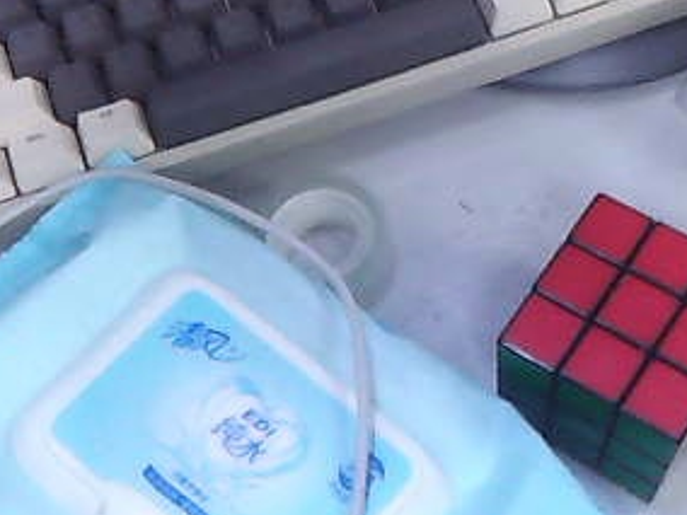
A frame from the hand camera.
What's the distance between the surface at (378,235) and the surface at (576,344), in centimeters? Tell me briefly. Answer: About 9.7 cm, straight-line.
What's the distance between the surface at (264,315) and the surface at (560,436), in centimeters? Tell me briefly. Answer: About 9.6 cm, straight-line.
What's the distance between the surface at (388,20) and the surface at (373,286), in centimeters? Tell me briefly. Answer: About 9.0 cm, straight-line.
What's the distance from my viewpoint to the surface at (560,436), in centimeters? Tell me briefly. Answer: Estimated at 32.5 cm.
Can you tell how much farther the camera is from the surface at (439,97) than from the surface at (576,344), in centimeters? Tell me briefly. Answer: It's 9.3 cm deeper.
